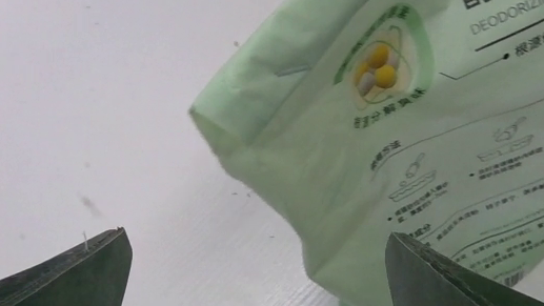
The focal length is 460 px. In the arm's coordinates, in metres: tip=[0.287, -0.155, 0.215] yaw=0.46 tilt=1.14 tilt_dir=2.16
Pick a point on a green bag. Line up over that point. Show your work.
Green bag: pixel (410, 109)
Spot straight below the gripper: (342, 272)
Error right in the picture ≈ 0.052 m
Error up in the picture ≈ 0.057 m
Picture right, in the arm's axes = (cos(yaw), sin(yaw)) = (cos(0.46), sin(0.46)) = (0.896, 0.444)
Picture up, in the arm's axes = (-sin(yaw), cos(yaw)) = (-0.444, 0.896)
Move = error right × picture right + error up × picture up = 0.052 × (0.896, 0.444) + 0.057 × (-0.444, 0.896) = (0.021, 0.074) m
New position = tip + move = (0.287, -0.155) + (0.021, 0.074) = (0.308, -0.081) m
Distance to move = √(0.021² + 0.074²) = 0.077 m
Lined up already (within 0.02 m)? 0.077 ≥ 0.02, so no
